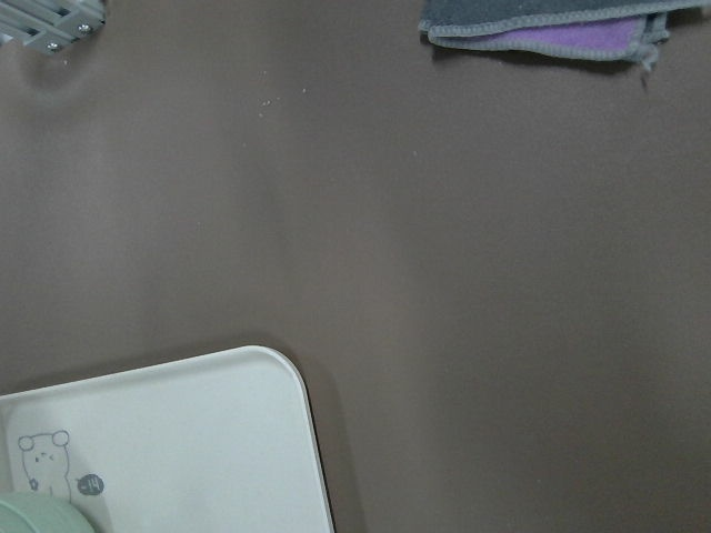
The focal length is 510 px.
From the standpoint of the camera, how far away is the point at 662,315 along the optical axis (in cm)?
24.8

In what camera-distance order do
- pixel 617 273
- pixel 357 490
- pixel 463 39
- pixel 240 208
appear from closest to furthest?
pixel 617 273 < pixel 463 39 < pixel 357 490 < pixel 240 208

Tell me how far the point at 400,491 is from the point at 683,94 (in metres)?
0.255

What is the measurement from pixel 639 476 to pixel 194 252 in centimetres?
29.2

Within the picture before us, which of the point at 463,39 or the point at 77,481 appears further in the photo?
the point at 77,481

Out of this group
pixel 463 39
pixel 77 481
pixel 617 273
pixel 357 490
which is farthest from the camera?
pixel 77 481

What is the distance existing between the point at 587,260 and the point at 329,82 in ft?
0.594

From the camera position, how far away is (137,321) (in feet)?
1.222

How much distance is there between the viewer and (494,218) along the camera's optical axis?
0.277 metres

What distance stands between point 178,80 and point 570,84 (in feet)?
0.837

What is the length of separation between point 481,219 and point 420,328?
2.75 inches

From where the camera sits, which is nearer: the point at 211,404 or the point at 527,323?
the point at 527,323

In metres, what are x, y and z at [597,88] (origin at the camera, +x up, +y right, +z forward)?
(0.089, 0.121, 0.259)

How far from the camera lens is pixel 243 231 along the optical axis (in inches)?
13.31

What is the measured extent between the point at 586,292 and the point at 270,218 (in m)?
0.191

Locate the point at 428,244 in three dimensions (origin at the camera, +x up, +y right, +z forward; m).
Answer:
(0.011, 0.040, 0.291)

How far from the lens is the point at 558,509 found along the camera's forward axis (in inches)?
10.43

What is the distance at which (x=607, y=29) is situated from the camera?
250 millimetres

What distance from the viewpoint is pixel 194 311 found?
35.3 cm

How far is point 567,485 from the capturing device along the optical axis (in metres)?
0.263

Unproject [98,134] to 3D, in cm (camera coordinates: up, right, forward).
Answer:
(9.8, -19.5, 38.7)

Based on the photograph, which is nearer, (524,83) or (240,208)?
(524,83)

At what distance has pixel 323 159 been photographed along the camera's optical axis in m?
0.316
